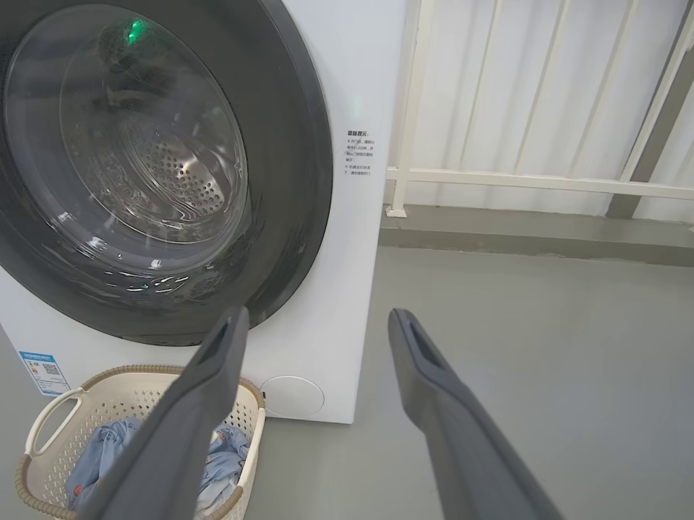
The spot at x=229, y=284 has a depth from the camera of 421mm.
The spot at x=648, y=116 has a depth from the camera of 1211mm.
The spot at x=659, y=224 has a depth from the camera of 1431mm.
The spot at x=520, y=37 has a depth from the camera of 1122mm.
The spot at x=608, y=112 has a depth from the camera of 1244mm.
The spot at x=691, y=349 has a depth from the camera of 898mm.
